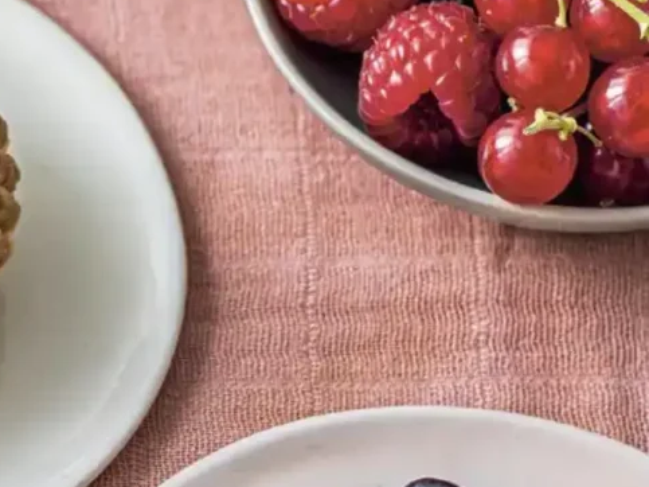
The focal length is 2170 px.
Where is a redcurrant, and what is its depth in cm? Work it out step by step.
Position in the image: (543, 67)
Edges: (496, 55), (589, 78)
Size in pixels = sqrt((589 - 496)^2 + (78 - 55)^2) = 96 px
Actual size ≈ 1.3 cm
Depth = focal length * actual size / size in pixels = 2170 * 1.3 / 96 = 29.4 cm
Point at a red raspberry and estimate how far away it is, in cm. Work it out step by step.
Position in the image: (429, 82)
Edges: (413, 159), (448, 3)
Size in pixels = sqrt((448 - 413)^2 + (159 - 3)^2) = 160 px
Actual size ≈ 2.3 cm
Depth = focal length * actual size / size in pixels = 2170 * 2.3 / 160 = 31.2 cm
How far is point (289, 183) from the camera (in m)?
0.346
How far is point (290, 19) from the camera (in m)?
0.333
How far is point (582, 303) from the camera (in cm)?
33.5
